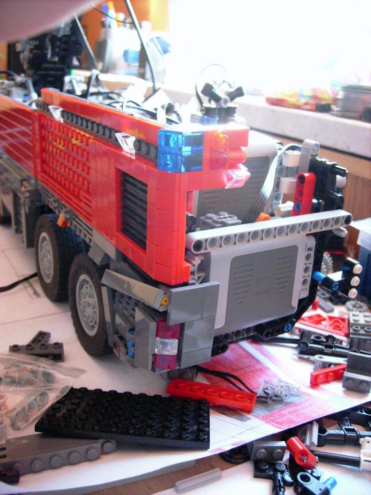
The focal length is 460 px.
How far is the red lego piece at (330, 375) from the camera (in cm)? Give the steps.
Edge pixels: (309, 380), (345, 370)
Real span ≈ 2.2 cm
Span in pixels = √((345 − 309)² + (380 − 370)²) = 37 px
Depth = focal length × real span / span in pixels = 460 × 2.2 / 37 = 27.4 cm
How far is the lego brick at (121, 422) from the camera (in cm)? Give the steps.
Edge pixels: (44, 412), (209, 429)
Real span ≈ 8.4 cm
Span in pixels = √((209 − 44)² + (429 − 412)²) = 166 px
Depth = focal length × real span / span in pixels = 460 × 8.4 / 166 = 23.3 cm
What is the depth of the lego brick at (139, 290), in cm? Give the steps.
Edge pixels: (102, 277), (168, 302)
Real span ≈ 3.3 cm
Span in pixels = √((168 − 102)² + (302 − 277)²) = 71 px
Depth = focal length × real span / span in pixels = 460 × 3.3 / 71 = 21.4 cm
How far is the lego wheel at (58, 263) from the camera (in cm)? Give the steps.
Edge pixels: (53, 214), (53, 302)
Real span ≈ 6.7 cm
Span in pixels = 302 − 214 = 88 px
Depth = focal length × real span / span in pixels = 460 × 6.7 / 88 = 35.0 cm
